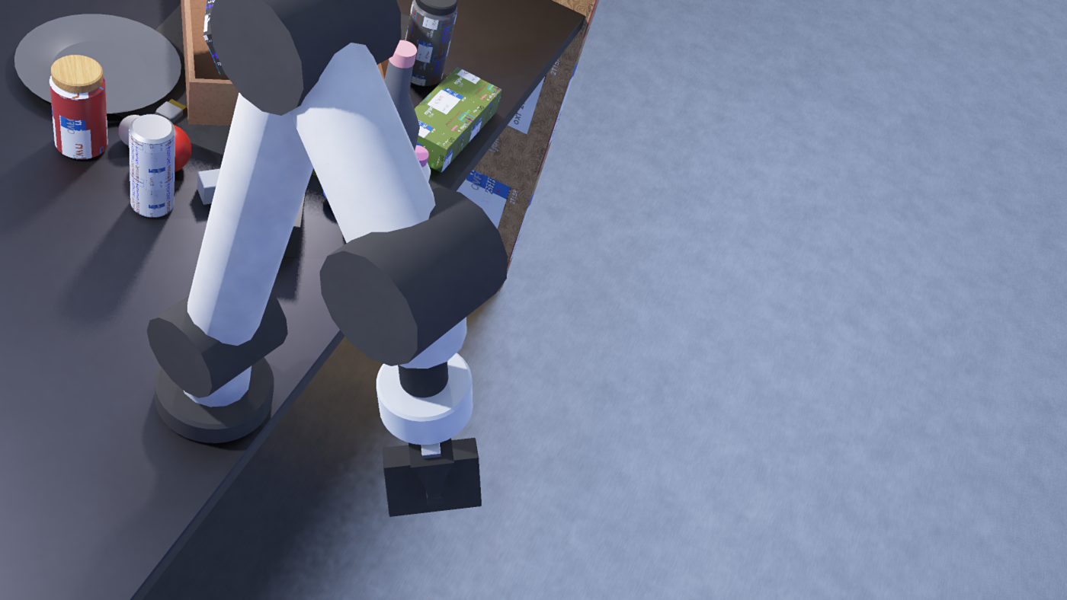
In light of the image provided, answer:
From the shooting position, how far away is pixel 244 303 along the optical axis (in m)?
1.123

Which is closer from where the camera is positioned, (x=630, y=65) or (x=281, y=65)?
(x=281, y=65)

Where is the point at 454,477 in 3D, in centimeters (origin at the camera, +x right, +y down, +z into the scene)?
(-7.5, 16.9, 109.4)

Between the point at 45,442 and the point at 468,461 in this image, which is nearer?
the point at 468,461

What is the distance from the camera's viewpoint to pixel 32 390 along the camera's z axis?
49.72 inches

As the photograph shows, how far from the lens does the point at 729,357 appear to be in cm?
258.1

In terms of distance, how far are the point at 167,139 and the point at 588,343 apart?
1.291m

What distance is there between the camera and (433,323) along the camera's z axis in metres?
0.839

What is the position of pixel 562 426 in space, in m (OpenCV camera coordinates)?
(0.060, 0.259, 2.340)

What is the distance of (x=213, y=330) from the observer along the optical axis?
1.159 m

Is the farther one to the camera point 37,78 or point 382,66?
point 382,66

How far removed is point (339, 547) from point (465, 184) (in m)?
0.786

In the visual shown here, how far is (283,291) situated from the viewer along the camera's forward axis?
56.72 inches

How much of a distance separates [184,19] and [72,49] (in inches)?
6.44

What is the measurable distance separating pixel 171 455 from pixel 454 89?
2.375 feet

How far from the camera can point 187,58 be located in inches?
61.87

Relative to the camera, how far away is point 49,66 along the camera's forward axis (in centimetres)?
159.4
